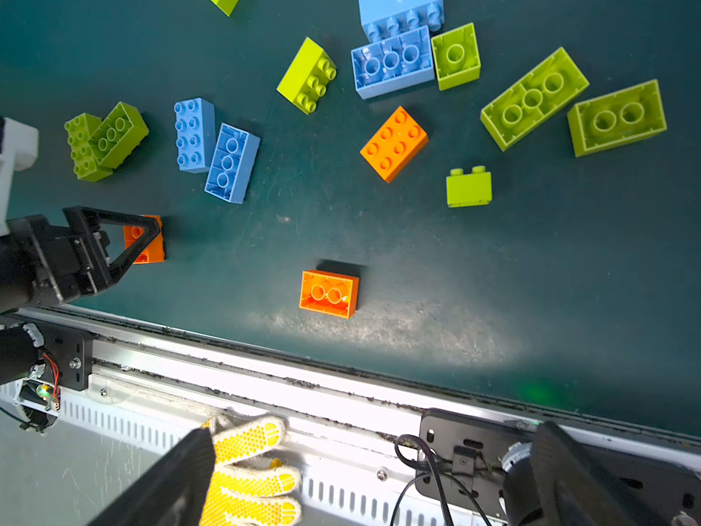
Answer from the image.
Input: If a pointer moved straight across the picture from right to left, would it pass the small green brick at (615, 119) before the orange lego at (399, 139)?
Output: yes
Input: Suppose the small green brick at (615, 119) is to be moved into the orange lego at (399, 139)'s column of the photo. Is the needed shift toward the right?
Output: no
